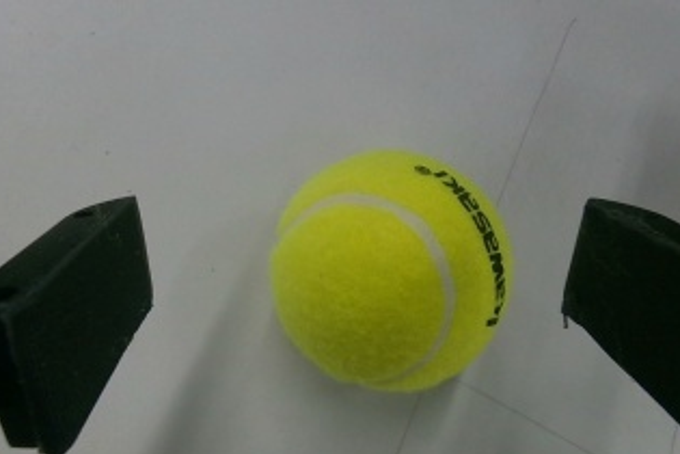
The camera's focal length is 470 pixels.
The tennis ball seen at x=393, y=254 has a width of 6.1 centimetres.
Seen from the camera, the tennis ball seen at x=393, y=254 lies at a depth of 10.5 centimetres.
